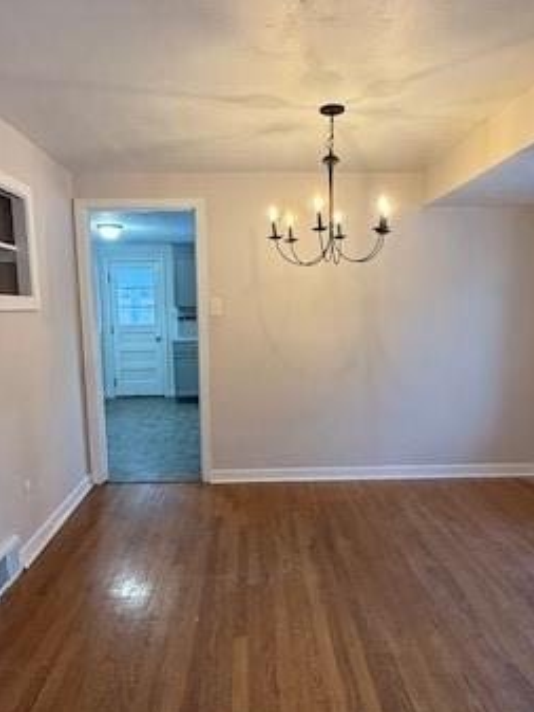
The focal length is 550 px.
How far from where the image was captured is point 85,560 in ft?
9.61

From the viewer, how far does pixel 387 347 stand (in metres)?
4.22

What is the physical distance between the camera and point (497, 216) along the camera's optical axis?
416cm

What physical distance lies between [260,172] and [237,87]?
1.56m

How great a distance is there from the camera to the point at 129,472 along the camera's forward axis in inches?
177

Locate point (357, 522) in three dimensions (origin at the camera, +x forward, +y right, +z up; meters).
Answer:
(3.41, 0.58, -1.08)

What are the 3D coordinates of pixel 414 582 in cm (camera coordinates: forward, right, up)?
(265, 74, -114)

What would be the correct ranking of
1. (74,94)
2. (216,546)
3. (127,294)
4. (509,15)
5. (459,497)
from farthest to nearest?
(127,294) > (459,497) > (216,546) > (74,94) > (509,15)

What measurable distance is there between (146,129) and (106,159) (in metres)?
0.73

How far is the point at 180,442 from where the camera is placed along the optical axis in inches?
214

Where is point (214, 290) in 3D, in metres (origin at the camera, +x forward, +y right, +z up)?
(4.12, -0.39, 0.46)

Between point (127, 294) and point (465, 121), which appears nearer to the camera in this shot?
point (465, 121)

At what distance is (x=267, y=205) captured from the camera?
4.11 meters

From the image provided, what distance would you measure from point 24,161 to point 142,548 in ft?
7.52

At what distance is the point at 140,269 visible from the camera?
7.90m

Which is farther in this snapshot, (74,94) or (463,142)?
(463,142)

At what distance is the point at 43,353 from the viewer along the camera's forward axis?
333 centimetres

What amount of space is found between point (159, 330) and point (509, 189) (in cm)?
543

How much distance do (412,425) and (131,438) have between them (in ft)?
9.51

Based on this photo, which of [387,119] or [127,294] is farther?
[127,294]

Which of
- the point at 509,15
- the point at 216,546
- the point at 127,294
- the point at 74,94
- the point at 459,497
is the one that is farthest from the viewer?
the point at 127,294

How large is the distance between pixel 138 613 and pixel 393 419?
2.55 metres

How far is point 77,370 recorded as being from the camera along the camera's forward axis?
401cm
